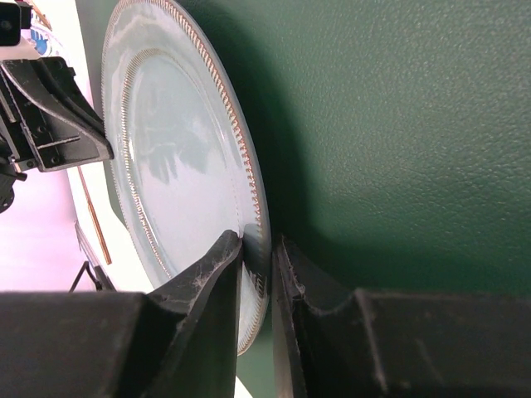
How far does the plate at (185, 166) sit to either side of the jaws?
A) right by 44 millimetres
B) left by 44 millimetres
B
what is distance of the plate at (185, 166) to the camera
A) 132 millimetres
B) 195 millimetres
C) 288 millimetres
B
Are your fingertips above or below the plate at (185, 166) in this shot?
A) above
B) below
B
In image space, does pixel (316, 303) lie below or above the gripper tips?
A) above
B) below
B
